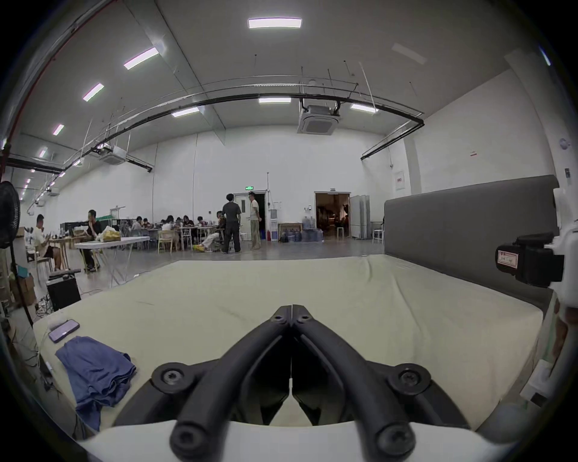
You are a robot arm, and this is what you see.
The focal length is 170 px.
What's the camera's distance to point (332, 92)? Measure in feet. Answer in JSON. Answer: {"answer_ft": 14.3}
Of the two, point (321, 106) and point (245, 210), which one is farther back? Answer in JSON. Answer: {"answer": "point (245, 210)"}
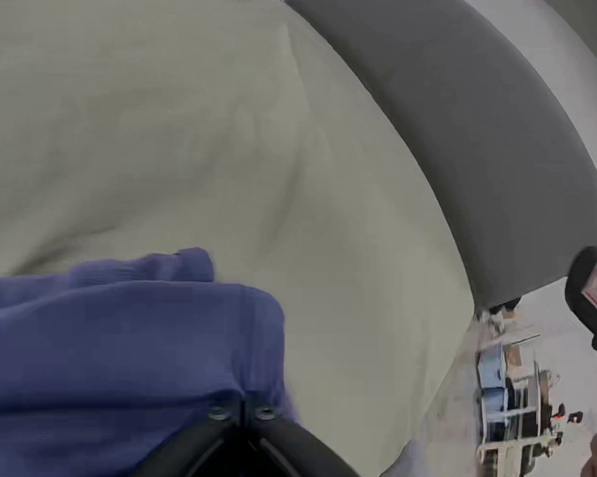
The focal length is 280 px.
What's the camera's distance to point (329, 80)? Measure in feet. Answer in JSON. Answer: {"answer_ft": 1.7}
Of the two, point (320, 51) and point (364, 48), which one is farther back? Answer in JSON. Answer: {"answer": "point (364, 48)"}
